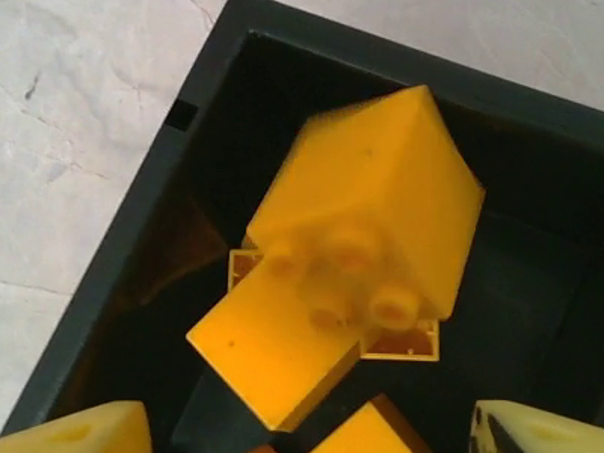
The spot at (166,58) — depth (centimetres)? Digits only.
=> 23.8
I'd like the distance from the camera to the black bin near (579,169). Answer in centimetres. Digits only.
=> 13.0
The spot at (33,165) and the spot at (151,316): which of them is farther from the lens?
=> spot at (33,165)
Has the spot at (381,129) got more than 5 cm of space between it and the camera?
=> yep
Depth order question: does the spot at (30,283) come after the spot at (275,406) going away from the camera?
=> yep
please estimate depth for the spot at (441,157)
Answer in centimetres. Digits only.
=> 13.5
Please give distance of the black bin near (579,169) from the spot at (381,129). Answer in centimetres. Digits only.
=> 4.5
